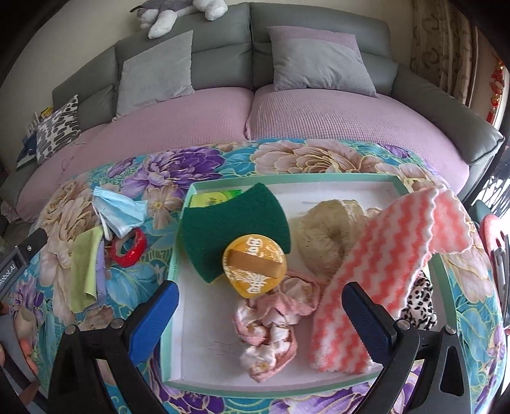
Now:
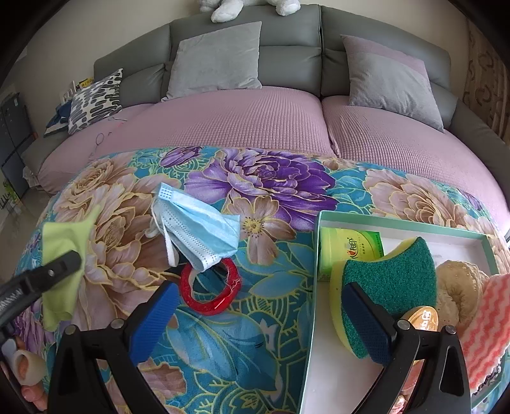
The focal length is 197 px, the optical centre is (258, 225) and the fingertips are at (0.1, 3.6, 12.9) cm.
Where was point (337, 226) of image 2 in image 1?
[205, 192]
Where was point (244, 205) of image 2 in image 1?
[155, 193]
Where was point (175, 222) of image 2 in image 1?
[107, 210]
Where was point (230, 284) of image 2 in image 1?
[136, 243]
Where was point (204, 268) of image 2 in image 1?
[121, 235]
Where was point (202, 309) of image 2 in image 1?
[120, 261]
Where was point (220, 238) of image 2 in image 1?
[131, 215]
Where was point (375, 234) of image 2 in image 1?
[236, 191]
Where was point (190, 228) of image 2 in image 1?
[114, 212]
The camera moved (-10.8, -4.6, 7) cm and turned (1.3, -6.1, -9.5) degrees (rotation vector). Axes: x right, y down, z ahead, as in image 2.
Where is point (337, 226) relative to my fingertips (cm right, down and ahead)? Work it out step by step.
In image 1: (205, 192)
Lens distortion: small
With the camera's turn undone = (205, 192) rotated by (-1.3, 6.1, 9.5) degrees = (233, 191)
Disparity in x = 233 - 337 = -104 px
Pixels from centre = 233 - 258 = -25 px
Depth = (focal length · move right - pixels from centre · move ahead) / disparity = (197 · (-10.8) - (-25) · 7) / (-104) = (-2127.6 - (-175)) / (-104) = -1952.6 / (-104) = 18.8 cm
Right of the camera ≈ 8.0 cm
Down from the camera ≈ 0.2 cm
From the fingertips = (right, down, depth) - fingertips = (8.0, 0.2, 18.8) - (0.1, 3.6, 12.9) = (7.9, -3.4, 5.9) cm
Between the fingers? no
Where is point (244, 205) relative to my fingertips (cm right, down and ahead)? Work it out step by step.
In image 1: (155, 193)
Lens distortion: too large to triangulate
Depth by eye ≈ 22.9 cm
Right of the camera = (x - centre x) · depth / focal length = (244 - 258) · 22.9 / 197 = -1.6 cm
Down from the camera = (y - centre y) · depth / focal length = (205 - 225) · 22.9 / 197 = -2.3 cm
From the fingertips = (right, down, depth) - fingertips = (-1.6, -2.3, 22.9) - (0.1, 3.6, 12.9) = (-1.7, -5.9, 10.0) cm
Between the fingers? no
